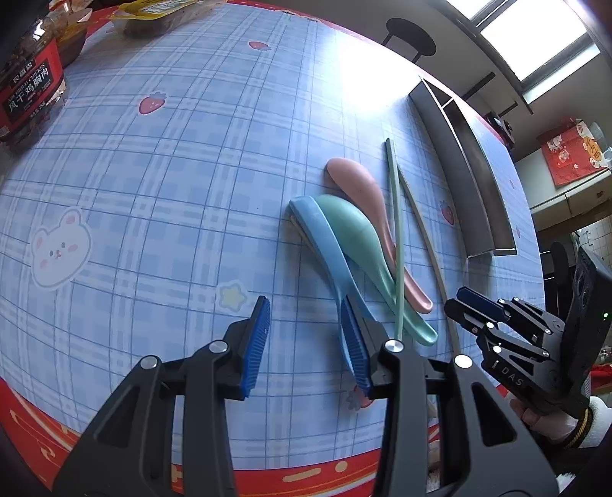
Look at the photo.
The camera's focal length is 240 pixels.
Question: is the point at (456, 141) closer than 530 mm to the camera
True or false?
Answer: true

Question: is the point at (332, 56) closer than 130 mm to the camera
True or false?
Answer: false

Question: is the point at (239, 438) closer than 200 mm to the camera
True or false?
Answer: true

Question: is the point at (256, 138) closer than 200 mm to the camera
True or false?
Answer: true

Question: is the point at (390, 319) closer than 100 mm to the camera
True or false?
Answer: false

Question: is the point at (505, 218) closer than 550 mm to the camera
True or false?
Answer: true

